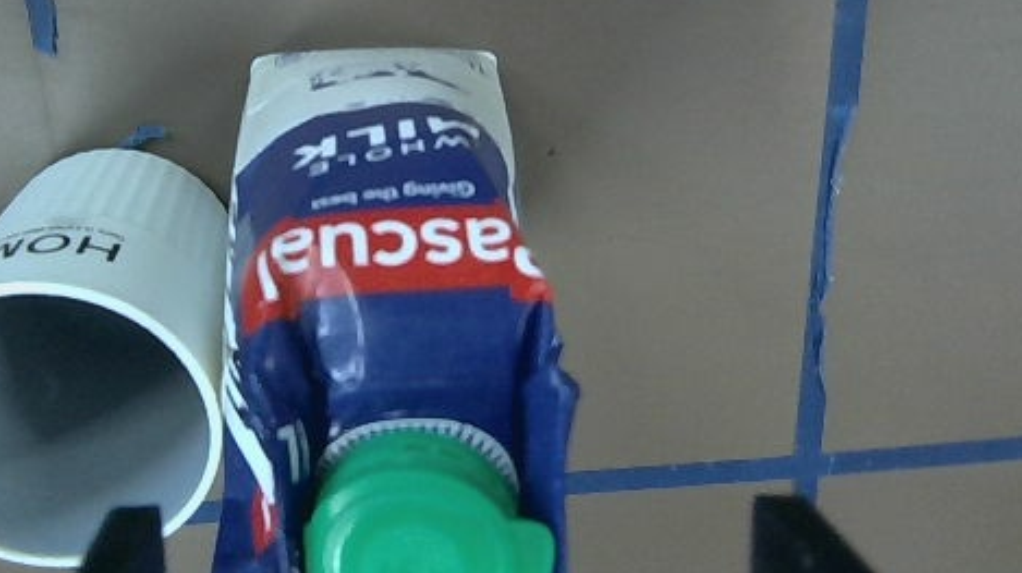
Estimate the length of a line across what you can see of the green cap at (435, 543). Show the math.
Physical size ≈ 3.4 cm
Edges: (306, 543), (554, 543)
Size in the image = 554 - 306 = 248 px
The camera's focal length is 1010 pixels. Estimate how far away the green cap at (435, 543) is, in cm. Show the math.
Depth = focal length × physical size / size in the image = 1010 × 3.4 / 248 = 13.8 cm
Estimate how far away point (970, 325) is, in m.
0.348
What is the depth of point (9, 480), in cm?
27.4
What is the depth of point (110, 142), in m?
0.318
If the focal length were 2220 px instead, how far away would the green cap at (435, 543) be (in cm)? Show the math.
Depth = focal length × physical size / size in the image = 2220 × 3.4 / 248 = 30.4 cm
